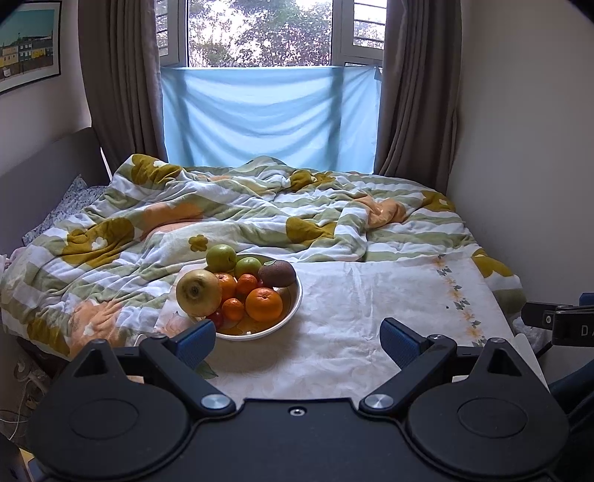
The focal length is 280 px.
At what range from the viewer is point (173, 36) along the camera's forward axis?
3.554ft

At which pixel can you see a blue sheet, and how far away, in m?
(267, 118), 1.442 m

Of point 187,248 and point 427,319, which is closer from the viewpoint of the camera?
point 427,319

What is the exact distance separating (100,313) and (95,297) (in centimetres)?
7.2

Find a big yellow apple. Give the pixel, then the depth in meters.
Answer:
(198, 291), 0.367 meters

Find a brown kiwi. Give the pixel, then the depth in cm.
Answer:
(277, 274), 44.0 cm

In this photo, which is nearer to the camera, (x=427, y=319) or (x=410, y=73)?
(x=427, y=319)

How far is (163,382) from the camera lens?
0.072 meters

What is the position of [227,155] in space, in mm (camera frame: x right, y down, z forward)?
(-427, -631, 1566)

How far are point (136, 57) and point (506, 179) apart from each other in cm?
185.0

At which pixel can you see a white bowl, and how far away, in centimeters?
(293, 307), 41.9 centimeters

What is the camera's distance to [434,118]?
1237mm

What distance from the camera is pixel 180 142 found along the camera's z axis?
1.493 metres

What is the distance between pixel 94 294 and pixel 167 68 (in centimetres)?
130.3

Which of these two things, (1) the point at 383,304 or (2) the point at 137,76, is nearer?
(1) the point at 383,304

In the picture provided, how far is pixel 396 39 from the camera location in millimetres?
994

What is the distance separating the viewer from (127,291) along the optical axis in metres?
0.717

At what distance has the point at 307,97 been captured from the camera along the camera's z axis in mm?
1369

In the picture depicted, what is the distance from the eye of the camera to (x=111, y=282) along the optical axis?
2.425 feet

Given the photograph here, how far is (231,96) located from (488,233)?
151.0 centimetres

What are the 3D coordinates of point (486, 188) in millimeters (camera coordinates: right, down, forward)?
(862, -325, 1021)
